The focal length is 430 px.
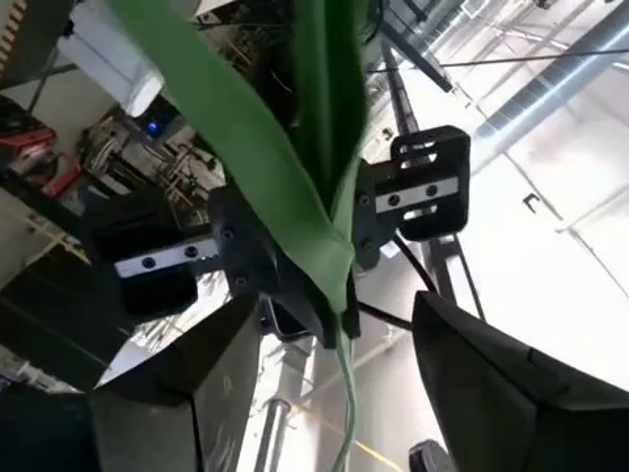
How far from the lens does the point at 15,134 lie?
2.311m

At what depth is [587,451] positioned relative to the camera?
0.164ft

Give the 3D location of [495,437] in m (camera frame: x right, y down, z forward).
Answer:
(0.029, 0.032, 0.068)

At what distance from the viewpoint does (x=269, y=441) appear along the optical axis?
3.369 metres

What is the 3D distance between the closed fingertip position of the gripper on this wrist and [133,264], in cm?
13.3

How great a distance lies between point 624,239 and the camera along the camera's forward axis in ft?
9.010

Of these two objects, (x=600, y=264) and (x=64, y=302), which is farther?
(x=64, y=302)

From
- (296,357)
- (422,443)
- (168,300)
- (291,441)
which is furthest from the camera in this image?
(296,357)

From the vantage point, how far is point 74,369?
183.75 inches

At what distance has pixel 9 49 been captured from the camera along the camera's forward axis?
2264mm

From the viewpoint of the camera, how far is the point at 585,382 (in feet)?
0.209

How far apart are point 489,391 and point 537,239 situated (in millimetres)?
3617

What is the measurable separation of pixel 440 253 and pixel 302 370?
2263mm

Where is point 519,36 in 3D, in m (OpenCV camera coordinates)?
(2.020, -1.974, 4.253)

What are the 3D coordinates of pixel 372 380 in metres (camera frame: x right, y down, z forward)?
(0.451, 1.131, 3.319)

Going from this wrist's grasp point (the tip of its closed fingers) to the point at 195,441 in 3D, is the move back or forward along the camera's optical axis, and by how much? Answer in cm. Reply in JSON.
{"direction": "back", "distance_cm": 5.1}

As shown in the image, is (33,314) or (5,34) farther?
(33,314)

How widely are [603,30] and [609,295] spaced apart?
6.903 ft

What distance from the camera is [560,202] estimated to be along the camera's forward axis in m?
3.364

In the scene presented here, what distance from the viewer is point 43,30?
7.903 ft

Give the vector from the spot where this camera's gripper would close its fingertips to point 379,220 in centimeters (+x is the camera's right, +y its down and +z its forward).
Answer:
(3.0, -2.7, 12.6)

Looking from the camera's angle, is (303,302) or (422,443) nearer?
(303,302)

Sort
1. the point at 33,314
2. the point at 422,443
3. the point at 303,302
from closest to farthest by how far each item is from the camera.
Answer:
the point at 303,302 → the point at 422,443 → the point at 33,314

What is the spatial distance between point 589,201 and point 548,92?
3.557ft

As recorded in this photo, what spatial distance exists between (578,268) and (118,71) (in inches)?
129.97

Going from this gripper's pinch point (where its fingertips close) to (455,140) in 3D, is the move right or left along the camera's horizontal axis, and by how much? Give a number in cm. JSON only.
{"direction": "right", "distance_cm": 6.5}

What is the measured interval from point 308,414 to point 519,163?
303.5 cm
